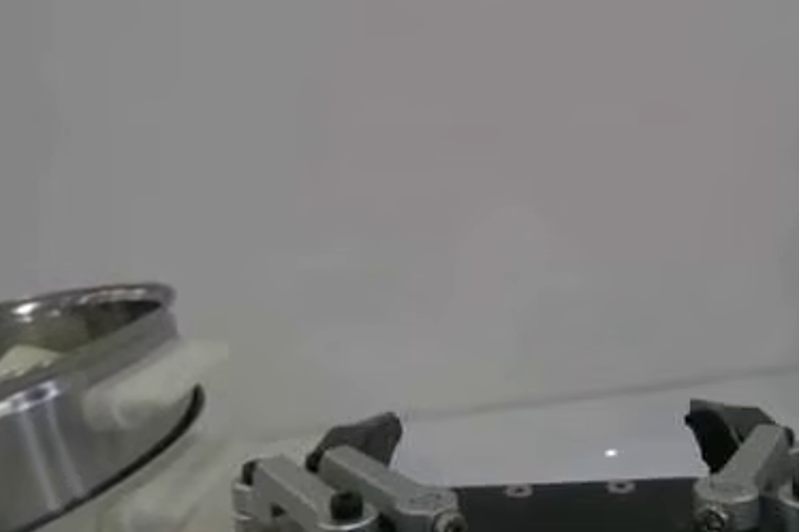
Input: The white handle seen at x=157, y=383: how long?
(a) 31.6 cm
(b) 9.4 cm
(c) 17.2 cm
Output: b
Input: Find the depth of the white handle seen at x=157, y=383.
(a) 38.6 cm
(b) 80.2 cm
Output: a
